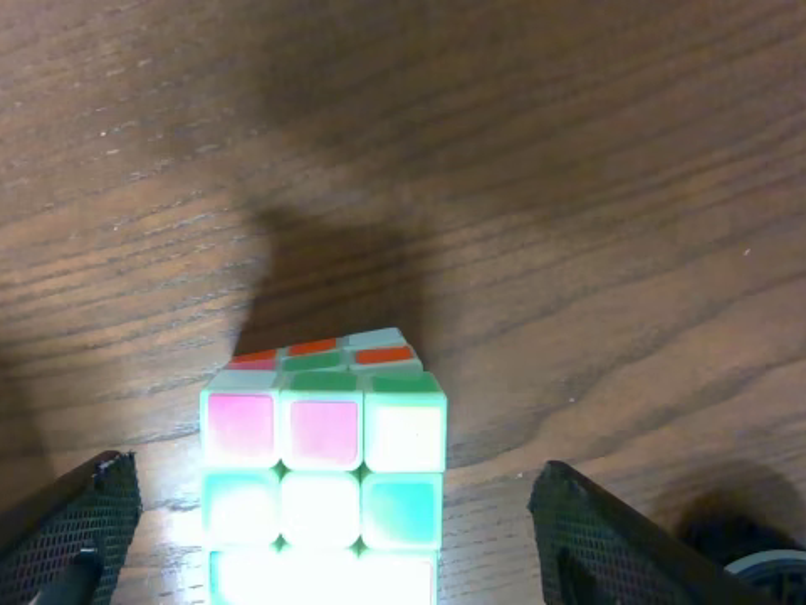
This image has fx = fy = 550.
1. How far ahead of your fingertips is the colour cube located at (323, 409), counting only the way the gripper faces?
2.9cm
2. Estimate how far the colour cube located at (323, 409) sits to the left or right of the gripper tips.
left: 0.2cm
